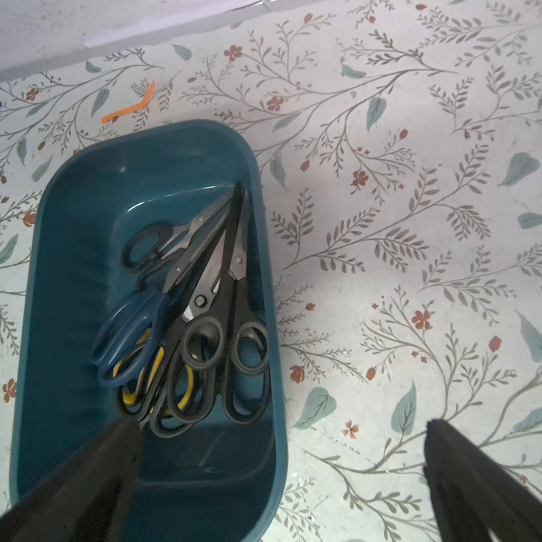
- distance left right from fingers to the dark teal storage box @ (208, 490) in inches? Digits only. Positive means right.
= -2.0
- If we only count the gripper's forward direction, how far is the steel-shanked scissors @ (139, 315) from the fingertips in inches? Digits only.
= 5.6
- Question for the scene: gripper goes 5 inches ahead in its facing direction — is the dark teal storage box @ (208, 490) still beyond it? Yes or no?
= no
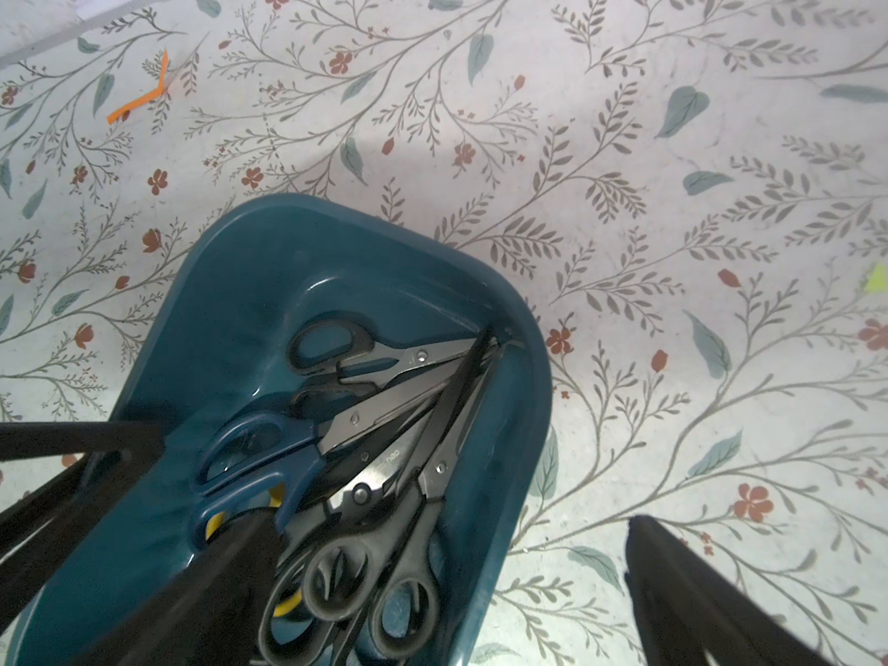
- distance left right from fingers to the steel-shanked scissors @ (349, 570) in inches? Digits only. Use signs: + is right.
= -1.9
- If we only count the gripper's forward direction, how far is the steel-shanked scissors @ (349, 570) from the fingertips in inches? Digits only.
= 2.0
